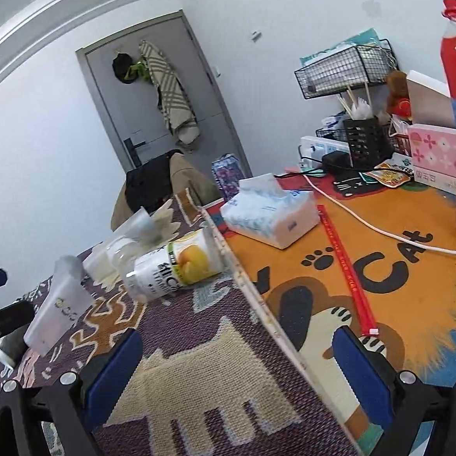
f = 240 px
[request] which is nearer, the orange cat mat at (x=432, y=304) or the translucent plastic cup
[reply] The orange cat mat is closest.
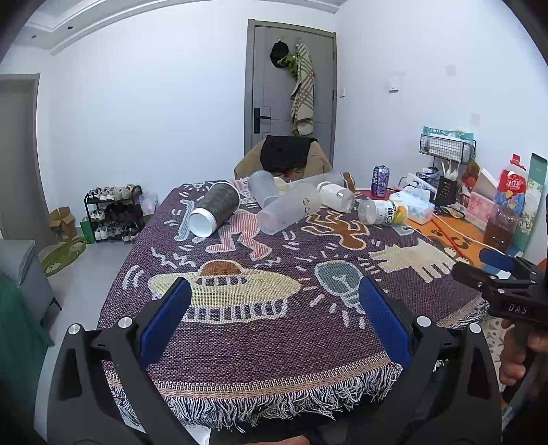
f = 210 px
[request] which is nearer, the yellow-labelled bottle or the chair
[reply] The yellow-labelled bottle is closest.
